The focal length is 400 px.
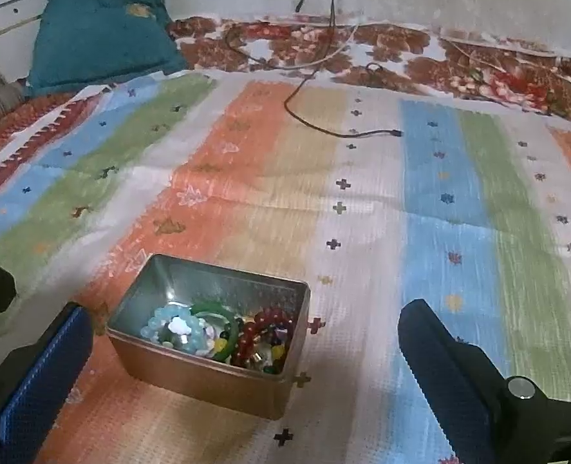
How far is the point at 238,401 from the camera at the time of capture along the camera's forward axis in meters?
0.280

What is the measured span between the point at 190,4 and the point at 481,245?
1127 mm

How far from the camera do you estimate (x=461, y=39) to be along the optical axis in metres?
0.907

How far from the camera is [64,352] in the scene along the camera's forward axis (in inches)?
3.45

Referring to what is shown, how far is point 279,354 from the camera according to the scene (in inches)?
13.11

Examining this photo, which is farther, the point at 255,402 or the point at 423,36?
the point at 423,36

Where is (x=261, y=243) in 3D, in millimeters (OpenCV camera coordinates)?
(-27, 13, 445)

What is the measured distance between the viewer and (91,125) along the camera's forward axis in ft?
2.180

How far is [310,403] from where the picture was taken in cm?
29.8

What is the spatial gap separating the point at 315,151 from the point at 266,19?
2.233ft

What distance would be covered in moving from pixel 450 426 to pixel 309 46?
3.274 ft

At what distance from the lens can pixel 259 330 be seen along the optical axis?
346 mm

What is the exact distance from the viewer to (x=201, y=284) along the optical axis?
34.8 cm

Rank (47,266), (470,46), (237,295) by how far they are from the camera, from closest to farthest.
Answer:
(237,295) < (47,266) < (470,46)

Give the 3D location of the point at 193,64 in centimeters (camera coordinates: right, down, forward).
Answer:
(-22.4, -41.4, 90.0)

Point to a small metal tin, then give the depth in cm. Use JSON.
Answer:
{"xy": [150, 367], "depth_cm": 28.2}

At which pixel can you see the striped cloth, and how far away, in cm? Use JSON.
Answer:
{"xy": [447, 231], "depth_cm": 44.3}

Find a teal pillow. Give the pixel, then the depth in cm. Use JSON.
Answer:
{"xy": [99, 38], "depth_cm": 84.1}

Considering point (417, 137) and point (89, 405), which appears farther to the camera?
point (417, 137)

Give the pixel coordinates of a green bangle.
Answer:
(215, 318)

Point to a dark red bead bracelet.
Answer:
[266,328]

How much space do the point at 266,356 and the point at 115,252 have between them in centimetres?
20.9

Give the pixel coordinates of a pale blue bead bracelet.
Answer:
[171, 325]
